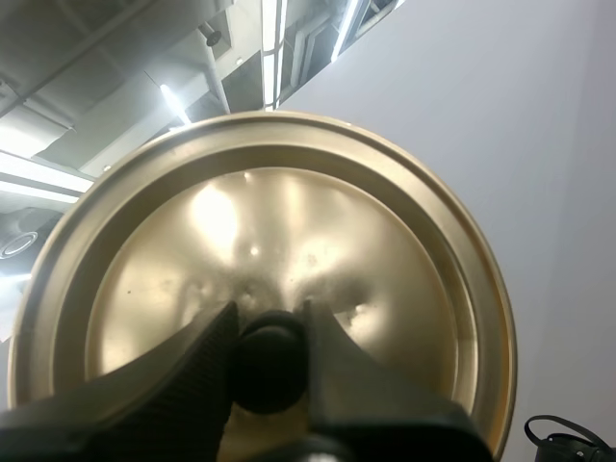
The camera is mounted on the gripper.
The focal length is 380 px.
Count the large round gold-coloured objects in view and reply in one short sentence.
There is one large round gold-coloured object.
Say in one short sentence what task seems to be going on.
The gripper seems to be gripping a lid by its knob, to lift or place it.
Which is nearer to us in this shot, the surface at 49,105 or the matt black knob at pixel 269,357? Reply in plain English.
The matt black knob at pixel 269,357, it seems.
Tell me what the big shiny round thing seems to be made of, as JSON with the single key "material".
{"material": "metal"}
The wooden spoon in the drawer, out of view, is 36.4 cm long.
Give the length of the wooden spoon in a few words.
36.4 cm long
